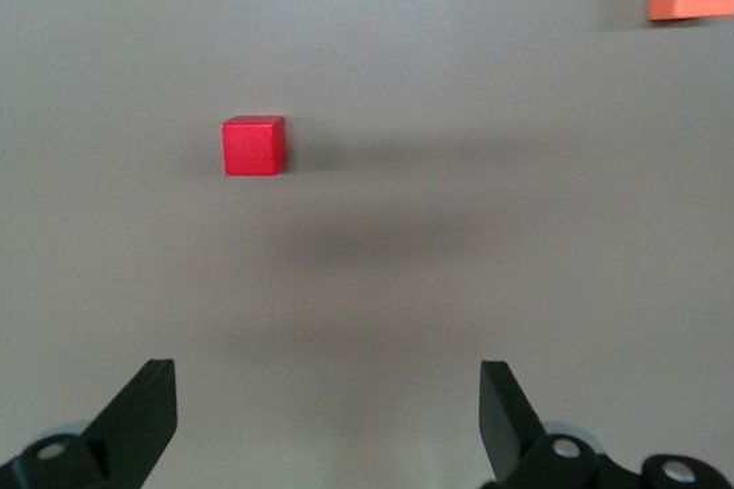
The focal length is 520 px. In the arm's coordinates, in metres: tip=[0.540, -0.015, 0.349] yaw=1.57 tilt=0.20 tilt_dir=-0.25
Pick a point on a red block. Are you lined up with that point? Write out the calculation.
Red block: at (255, 146)
Where the gripper would land: (369, 137)
Error right in the image ≈ -0.100 m
Error up in the image ≈ 0.003 m
Image right, in the arm's axes = (cos(yaw), sin(yaw)) = (cos(1.57), sin(1.57)) = (0.001, 1.000)
Image up, in the arm's axes = (-sin(yaw), cos(yaw)) = (-1.000, 0.001)
Move = error right × image right + error up × image up = -0.100 × (0.001, 1.000) + 0.003 × (-1.000, 0.001) = (-0.003, -0.100) m
Goal = tip + move = (0.540, -0.015) + (-0.003, -0.100) = (0.537, -0.115) m
Length of the move = √((-0.003)² + (-0.100)²) = 0.100 m
Lined up (within 0.02 m)? 0.100 ≥ 0.02, so no
